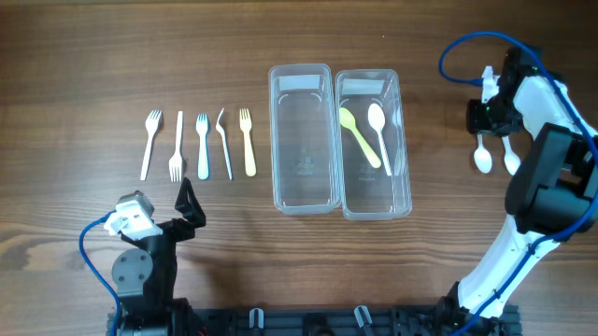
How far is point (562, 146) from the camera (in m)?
0.515
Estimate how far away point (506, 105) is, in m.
0.766
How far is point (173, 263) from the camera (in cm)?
67.8
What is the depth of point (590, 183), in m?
0.516
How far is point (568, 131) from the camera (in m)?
0.523
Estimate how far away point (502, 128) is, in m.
0.864
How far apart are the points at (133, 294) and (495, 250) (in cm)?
51.1
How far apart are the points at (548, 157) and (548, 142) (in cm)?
1.8
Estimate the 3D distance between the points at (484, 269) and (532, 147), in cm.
20.3
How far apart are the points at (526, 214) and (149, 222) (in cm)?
55.3
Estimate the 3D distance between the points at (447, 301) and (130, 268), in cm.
50.2
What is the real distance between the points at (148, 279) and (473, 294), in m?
0.483
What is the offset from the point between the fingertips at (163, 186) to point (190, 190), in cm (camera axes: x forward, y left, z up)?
-1.8, -5.3, -0.7
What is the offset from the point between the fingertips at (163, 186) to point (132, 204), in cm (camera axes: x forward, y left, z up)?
-2.1, 4.7, -3.1
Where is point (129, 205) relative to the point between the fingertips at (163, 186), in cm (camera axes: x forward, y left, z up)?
-2.5, 5.0, -3.3
